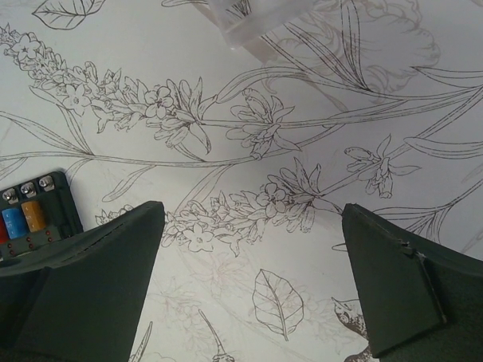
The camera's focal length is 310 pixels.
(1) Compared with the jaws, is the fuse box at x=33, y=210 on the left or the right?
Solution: Left, as far as I can tell.
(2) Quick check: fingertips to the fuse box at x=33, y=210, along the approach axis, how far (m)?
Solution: I'd say 0.026 metres.
